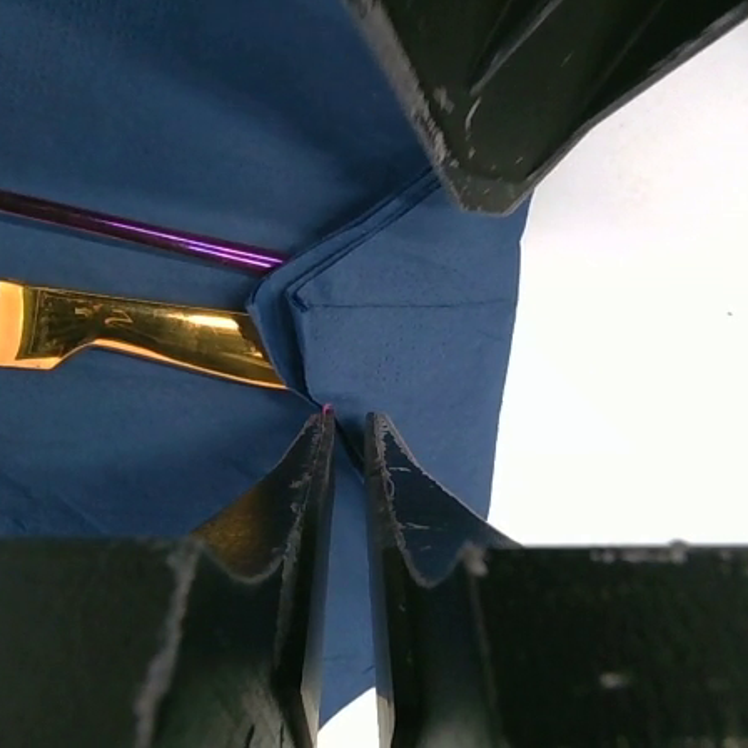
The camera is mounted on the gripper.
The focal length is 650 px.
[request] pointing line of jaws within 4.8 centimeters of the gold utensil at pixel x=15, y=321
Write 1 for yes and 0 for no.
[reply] 0
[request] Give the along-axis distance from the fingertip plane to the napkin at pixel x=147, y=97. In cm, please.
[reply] 5.8 centimeters.
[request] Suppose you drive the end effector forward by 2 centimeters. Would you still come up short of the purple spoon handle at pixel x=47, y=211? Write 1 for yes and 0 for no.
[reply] 1
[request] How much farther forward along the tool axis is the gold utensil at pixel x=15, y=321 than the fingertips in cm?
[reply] 1.4 centimeters.
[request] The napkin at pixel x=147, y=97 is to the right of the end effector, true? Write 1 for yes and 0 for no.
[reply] 0
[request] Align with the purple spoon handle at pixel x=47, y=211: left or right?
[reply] Left.
